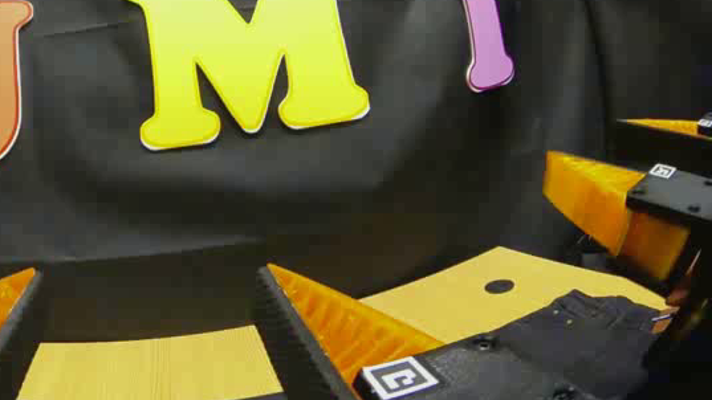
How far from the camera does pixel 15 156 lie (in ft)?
1.36

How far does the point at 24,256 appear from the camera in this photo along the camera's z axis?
1.463ft

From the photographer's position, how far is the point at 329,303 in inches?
5.17

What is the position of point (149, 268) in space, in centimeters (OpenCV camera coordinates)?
(-27.4, 11.8, 53.7)

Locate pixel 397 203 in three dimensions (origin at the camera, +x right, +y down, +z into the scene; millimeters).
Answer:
(69, 8, 715)

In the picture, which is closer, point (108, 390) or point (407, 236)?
point (108, 390)

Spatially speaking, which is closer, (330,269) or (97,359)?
(97,359)

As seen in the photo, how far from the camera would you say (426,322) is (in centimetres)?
64.0

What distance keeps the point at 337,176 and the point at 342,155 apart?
0.120 ft

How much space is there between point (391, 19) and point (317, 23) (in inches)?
5.71

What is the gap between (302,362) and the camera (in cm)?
10.5

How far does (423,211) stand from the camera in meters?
0.75

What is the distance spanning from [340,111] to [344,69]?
0.242 ft

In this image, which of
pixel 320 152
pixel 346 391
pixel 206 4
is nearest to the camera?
pixel 346 391

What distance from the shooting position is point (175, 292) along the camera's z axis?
0.57m

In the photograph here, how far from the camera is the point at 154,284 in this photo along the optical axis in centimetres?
54.7

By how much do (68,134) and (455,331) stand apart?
24.87 inches

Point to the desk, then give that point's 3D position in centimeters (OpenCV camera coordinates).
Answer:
(147,368), at (-24.1, 27.3, 48.8)
